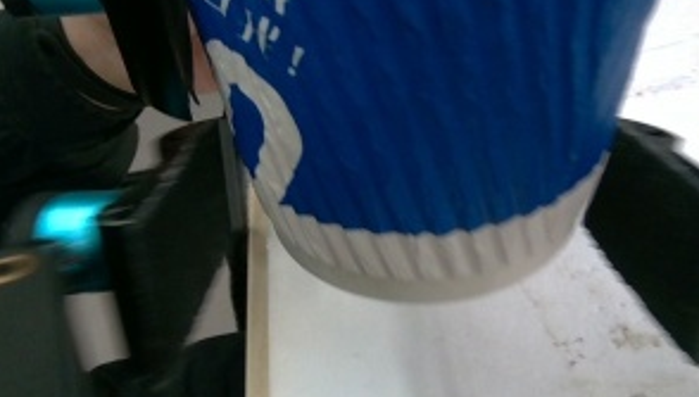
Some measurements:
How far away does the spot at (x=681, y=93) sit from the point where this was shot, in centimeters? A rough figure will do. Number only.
38
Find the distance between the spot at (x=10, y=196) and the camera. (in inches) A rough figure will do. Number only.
13
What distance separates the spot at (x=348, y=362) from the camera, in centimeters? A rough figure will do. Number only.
26
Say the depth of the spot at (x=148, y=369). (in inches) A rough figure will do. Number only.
3
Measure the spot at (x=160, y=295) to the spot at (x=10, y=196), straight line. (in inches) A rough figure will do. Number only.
12
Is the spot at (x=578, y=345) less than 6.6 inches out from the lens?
No.
